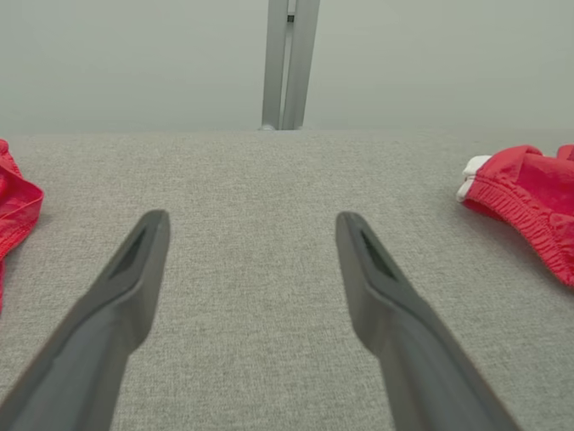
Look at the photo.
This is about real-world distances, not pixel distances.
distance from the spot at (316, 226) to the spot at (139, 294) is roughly 22.3 cm
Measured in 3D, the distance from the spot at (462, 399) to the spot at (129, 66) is 70.9 cm.
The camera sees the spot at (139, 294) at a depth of 7.9 cm.
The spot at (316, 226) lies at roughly 29.7 cm from the camera.
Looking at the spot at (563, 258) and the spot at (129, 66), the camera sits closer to the spot at (563, 258).
